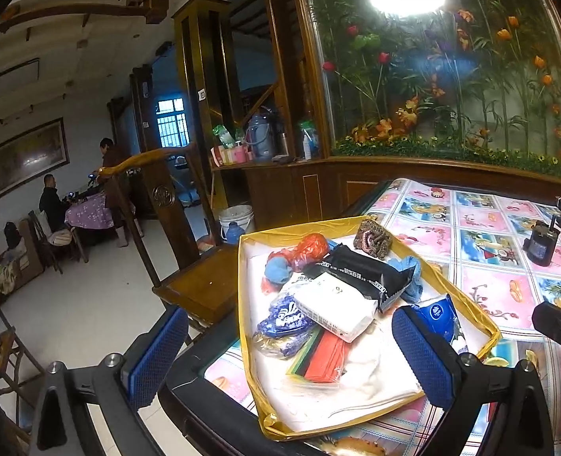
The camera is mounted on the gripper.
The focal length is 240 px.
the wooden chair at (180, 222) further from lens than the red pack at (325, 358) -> Yes.
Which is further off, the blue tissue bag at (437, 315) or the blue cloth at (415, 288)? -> blue cloth
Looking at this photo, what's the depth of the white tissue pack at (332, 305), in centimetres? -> 19.8
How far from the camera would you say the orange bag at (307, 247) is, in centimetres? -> 32.5
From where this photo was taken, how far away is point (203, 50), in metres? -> 1.707
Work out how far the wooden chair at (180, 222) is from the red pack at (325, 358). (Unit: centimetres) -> 92.2
